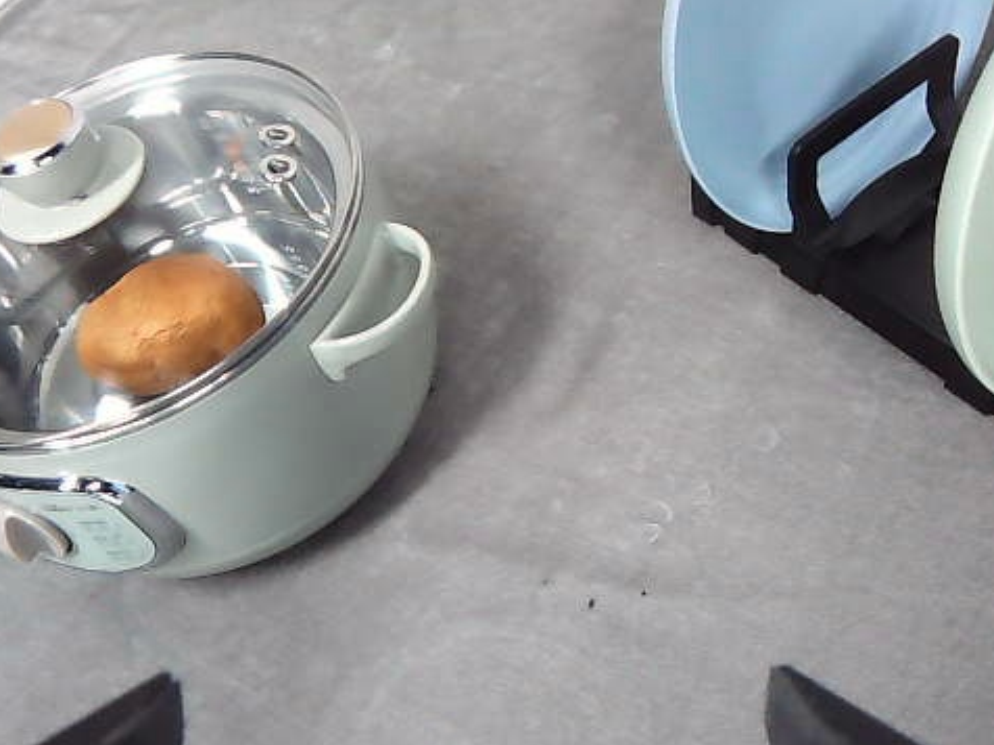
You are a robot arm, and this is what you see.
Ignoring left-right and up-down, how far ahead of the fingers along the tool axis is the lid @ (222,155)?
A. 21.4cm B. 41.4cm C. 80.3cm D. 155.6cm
B
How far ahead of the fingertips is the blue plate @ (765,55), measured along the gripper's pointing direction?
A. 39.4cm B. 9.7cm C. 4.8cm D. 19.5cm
A
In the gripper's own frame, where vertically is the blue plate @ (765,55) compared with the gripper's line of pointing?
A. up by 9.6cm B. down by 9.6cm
A
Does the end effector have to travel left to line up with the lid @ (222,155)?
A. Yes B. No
A
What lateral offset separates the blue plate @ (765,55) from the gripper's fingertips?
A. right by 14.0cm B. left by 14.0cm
A
